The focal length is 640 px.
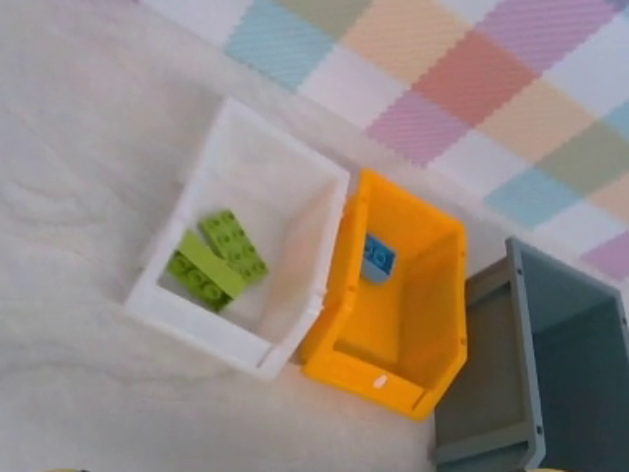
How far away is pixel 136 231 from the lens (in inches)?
19.30

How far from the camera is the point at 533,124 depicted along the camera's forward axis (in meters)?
0.672

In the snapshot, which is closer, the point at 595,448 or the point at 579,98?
the point at 595,448

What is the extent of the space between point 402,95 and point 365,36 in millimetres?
80

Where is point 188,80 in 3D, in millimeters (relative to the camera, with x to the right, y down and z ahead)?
(-116, -142, 593)

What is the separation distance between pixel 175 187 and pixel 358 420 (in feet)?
0.803

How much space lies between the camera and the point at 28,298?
0.420 meters

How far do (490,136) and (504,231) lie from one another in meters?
0.135

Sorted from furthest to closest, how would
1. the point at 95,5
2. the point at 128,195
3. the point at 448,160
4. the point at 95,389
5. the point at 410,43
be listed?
the point at 448,160 → the point at 410,43 → the point at 95,5 → the point at 128,195 → the point at 95,389

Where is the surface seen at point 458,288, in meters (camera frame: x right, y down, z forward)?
(0.123, 0.045, 0.554)

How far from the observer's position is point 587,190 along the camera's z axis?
0.741 m

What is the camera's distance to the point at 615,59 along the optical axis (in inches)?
23.60

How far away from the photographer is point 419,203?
0.570 metres

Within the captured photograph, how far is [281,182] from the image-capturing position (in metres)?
0.546

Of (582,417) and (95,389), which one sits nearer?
(95,389)

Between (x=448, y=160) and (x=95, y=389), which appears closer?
(x=95, y=389)

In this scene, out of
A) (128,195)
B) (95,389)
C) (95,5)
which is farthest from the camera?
(95,5)

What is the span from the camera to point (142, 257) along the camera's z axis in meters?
0.482

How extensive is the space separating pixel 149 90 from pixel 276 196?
0.145 m

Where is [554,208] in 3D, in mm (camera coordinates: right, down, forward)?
(285, -33, 770)

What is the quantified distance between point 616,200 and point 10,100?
64.0 cm

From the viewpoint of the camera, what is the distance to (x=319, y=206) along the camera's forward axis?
1.733 feet

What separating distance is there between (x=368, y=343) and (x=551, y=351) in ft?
0.707
